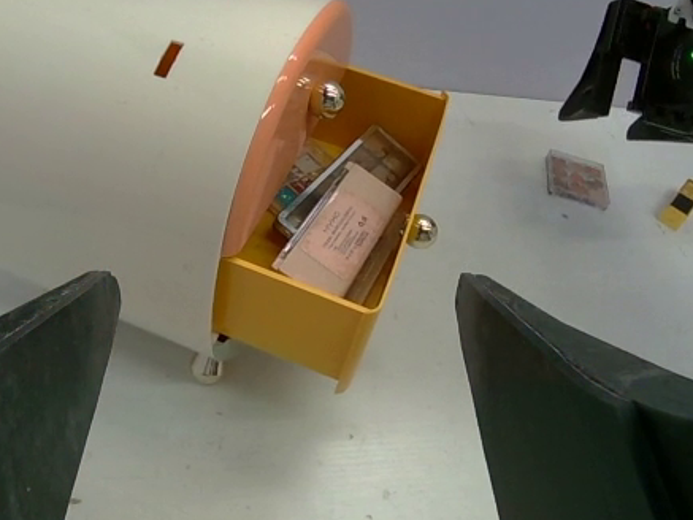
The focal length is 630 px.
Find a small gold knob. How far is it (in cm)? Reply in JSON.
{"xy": [327, 95], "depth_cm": 35.9}
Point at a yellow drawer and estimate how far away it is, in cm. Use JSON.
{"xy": [264, 309], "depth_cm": 33.4}
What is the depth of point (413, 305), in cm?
53.9
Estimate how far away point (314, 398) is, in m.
0.460
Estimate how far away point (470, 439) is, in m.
0.457
